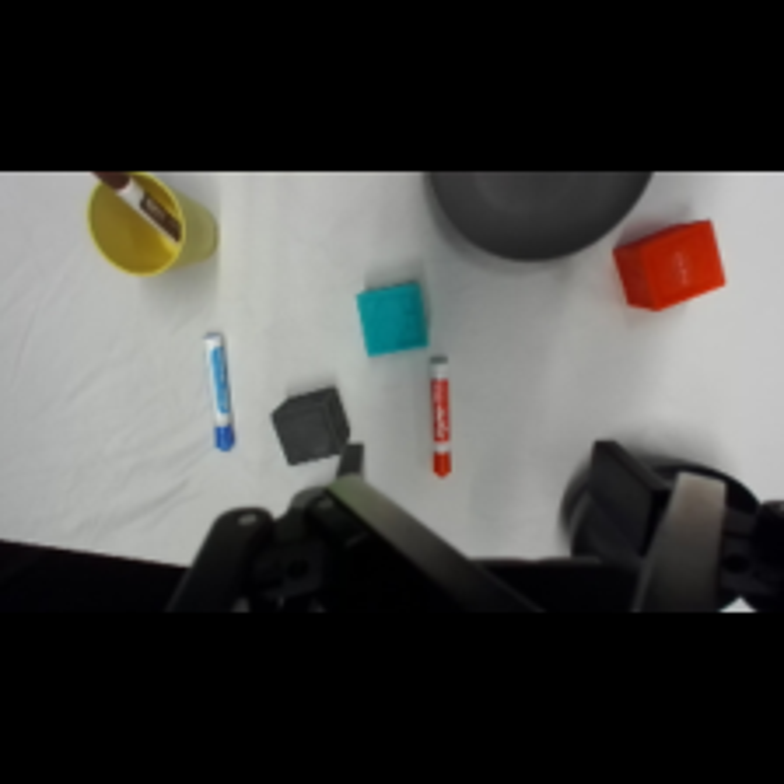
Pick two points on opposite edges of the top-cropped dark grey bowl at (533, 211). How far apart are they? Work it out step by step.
Real size ≈ 13.9 cm
Edges: (446, 217), (621, 217)
Size in pixels = 621 - 446 = 175 px
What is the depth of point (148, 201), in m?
0.341
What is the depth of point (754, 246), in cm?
38.3
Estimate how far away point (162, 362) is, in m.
0.451
